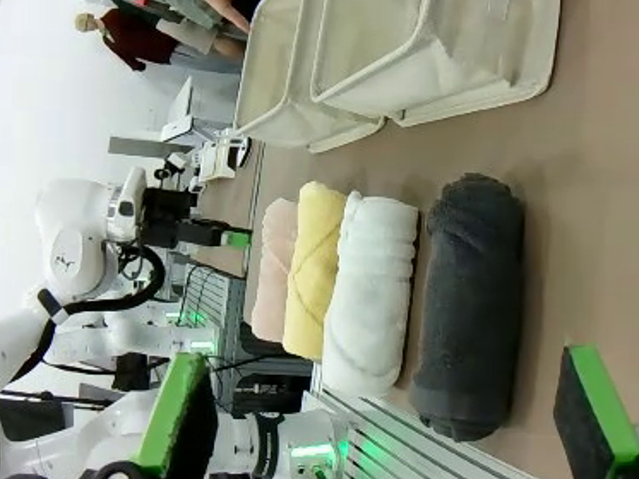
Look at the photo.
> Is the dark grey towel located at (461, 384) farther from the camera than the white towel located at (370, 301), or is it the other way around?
white towel
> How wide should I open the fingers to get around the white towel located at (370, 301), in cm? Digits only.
7.8
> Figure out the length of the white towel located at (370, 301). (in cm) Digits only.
20.4
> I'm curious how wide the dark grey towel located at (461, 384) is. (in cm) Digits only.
7.8
